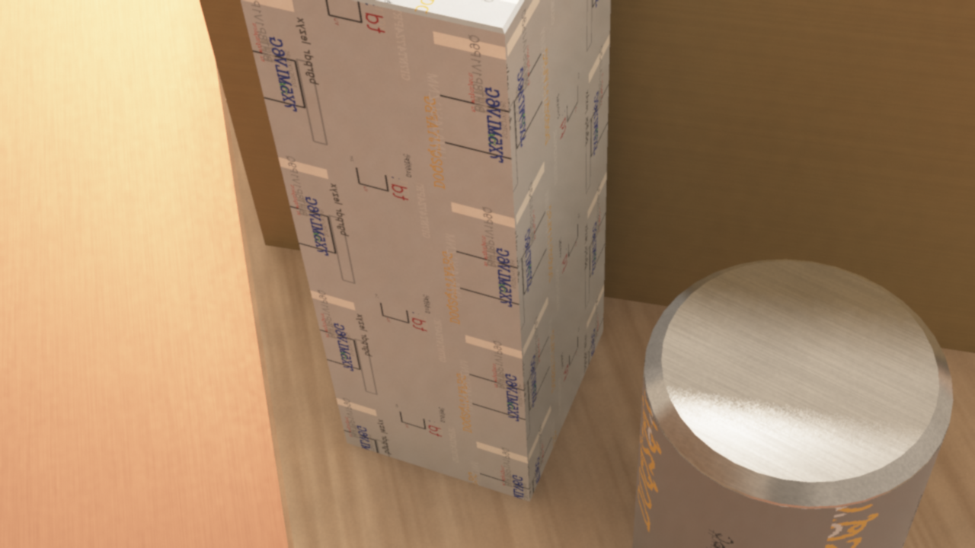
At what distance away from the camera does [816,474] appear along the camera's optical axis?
308 mm

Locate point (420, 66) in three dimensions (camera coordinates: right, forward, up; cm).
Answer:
(-1.5, 30.2, 4.6)

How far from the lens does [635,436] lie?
446mm

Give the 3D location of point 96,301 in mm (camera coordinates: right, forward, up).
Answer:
(-371, 1283, -26)

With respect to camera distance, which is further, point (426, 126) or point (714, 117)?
point (714, 117)

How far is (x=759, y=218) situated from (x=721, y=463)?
14.2 centimetres

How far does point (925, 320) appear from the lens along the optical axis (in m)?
0.454

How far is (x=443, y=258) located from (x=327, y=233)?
3.4 cm

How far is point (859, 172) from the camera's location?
410mm

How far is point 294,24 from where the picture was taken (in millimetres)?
307

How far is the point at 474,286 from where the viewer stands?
35.6cm

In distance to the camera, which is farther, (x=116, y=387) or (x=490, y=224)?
(x=116, y=387)

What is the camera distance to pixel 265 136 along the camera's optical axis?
46.2cm

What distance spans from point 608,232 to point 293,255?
0.123m

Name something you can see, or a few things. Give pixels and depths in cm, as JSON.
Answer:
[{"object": "can", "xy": [787, 412], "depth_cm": 31.9}]

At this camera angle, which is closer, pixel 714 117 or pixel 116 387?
pixel 714 117

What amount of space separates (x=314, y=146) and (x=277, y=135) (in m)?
0.010

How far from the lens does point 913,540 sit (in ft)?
1.368
